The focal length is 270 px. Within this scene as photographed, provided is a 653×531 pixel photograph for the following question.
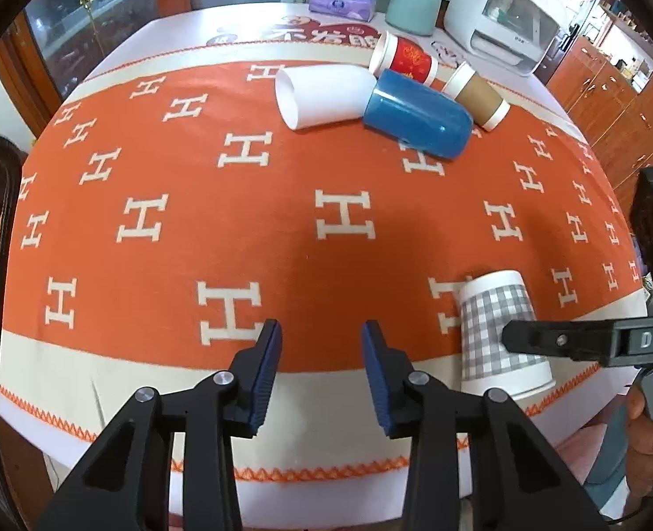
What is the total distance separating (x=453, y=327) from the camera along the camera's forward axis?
0.630 feet

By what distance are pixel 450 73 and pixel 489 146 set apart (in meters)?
0.184

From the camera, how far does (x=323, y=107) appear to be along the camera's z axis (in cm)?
21.2

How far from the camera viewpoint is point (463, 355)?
0.164 m

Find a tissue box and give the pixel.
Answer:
(342,1)

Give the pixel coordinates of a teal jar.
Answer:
[413, 8]

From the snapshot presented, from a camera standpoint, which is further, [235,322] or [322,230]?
[322,230]

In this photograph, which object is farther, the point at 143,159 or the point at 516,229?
the point at 516,229

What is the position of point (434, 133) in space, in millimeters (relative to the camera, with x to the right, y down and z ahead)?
(104, -125, 223)

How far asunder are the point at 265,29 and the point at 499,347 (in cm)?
55.5

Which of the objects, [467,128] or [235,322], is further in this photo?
[467,128]

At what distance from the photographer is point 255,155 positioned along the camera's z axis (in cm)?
22.5

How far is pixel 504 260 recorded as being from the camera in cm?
22.1

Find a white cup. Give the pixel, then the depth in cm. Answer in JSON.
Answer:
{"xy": [321, 94], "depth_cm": 20.3}

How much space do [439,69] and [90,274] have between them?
1.809 feet

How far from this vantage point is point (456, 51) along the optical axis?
40.9cm

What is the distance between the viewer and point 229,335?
0.560 ft

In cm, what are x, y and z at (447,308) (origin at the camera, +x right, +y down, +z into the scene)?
(9.5, 3.4, 19.7)

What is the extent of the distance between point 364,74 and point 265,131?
11.2 cm

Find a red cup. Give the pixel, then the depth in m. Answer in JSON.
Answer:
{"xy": [402, 60], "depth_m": 0.252}

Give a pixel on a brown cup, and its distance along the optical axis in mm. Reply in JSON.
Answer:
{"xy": [477, 95], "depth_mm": 249}

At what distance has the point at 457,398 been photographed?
70 millimetres

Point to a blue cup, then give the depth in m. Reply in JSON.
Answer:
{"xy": [417, 113], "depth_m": 0.212}
